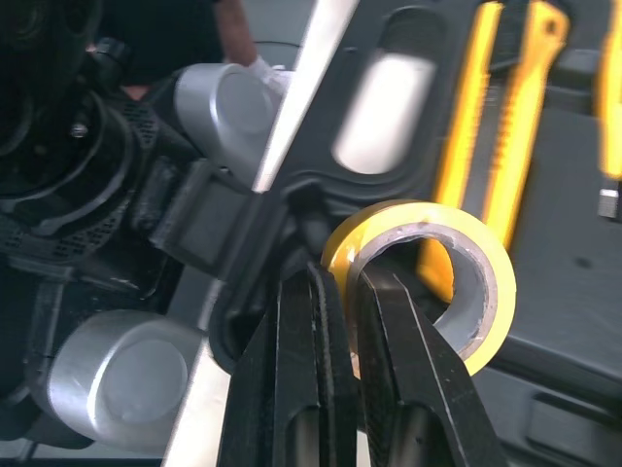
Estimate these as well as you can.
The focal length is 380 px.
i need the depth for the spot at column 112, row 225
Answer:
It's 221 millimeters away.
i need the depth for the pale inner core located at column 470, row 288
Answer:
It's 99 millimeters away.
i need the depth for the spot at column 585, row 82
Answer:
It's 153 millimeters away.
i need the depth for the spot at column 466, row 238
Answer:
It's 90 millimeters away.
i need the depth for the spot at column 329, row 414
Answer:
It's 56 millimeters away.
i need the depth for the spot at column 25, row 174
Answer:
It's 173 millimeters away.
